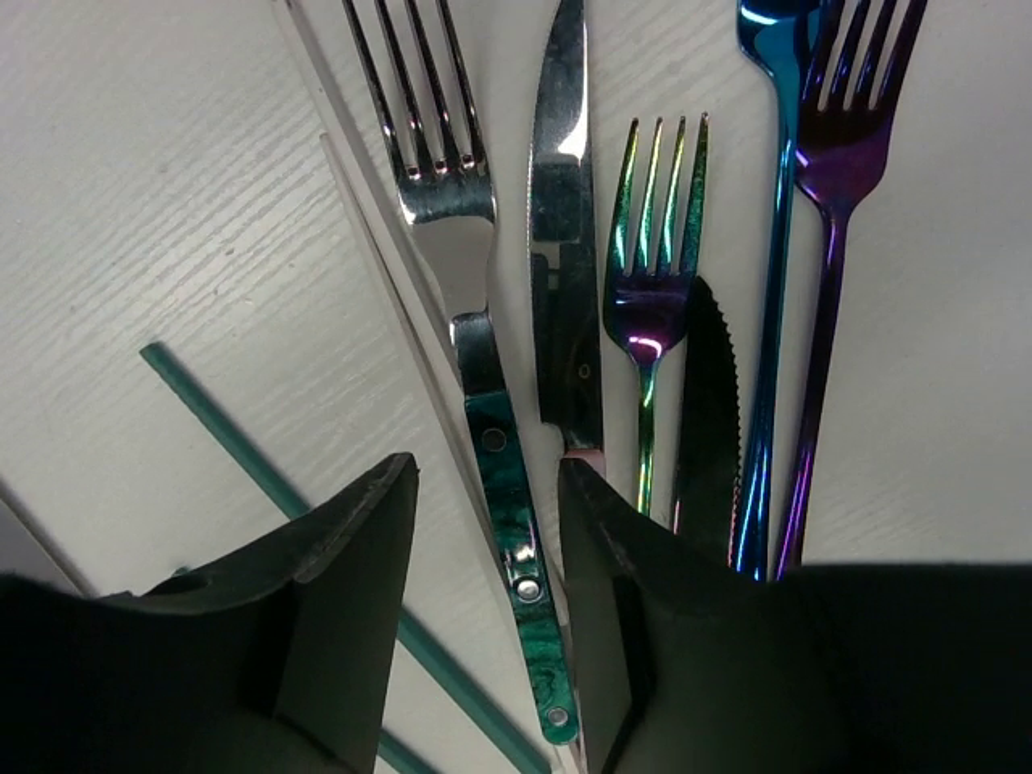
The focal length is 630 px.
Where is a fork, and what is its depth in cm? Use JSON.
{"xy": [844, 136], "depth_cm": 15.2}
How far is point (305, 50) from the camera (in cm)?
15.3
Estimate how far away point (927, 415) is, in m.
0.175
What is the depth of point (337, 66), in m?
0.153
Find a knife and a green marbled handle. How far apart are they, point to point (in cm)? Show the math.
Knife: at (565, 286), depth ≈ 16.5 cm
Green marbled handle: at (489, 407), depth ≈ 16.9 cm
Gap across the image ≈ 3.7 cm
Depth gap = 16.9 − 16.5 = 0.4 cm
Distance = √(gap across the image² + depth gap²) = √(3.7² + 0.4²) = 3.7 cm
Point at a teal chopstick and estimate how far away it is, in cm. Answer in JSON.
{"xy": [428, 652], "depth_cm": 20.2}
